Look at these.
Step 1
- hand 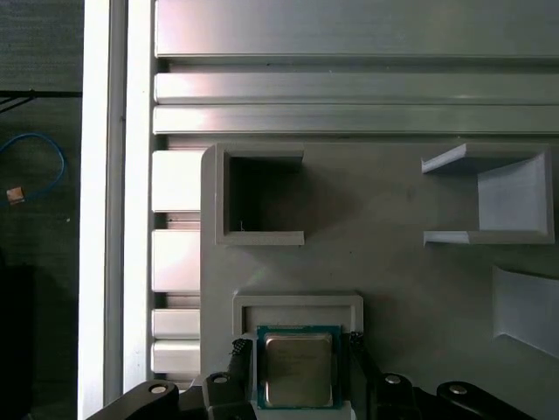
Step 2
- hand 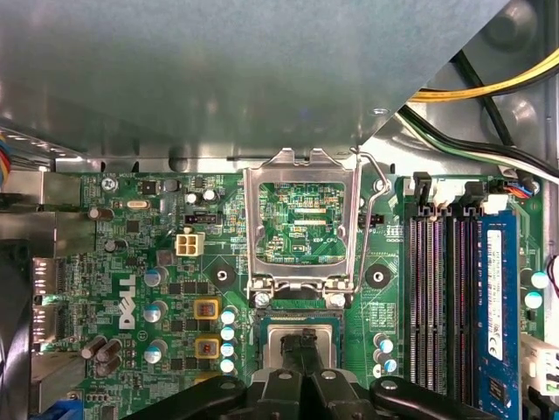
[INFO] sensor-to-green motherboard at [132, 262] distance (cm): 16.7
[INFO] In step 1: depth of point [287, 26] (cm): 17.6
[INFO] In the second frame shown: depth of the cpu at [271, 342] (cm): 16.2
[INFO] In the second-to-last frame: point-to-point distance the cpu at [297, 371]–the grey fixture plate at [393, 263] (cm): 6.7
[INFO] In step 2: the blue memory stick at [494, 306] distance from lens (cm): 14.5
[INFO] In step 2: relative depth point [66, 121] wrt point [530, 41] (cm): -6.7
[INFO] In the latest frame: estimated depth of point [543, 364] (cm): 14.2
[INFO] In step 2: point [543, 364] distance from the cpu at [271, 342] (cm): 11.5
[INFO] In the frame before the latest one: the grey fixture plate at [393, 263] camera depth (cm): 16.6
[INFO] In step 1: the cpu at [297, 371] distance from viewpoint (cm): 15.0
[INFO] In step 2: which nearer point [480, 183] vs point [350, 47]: point [350, 47]
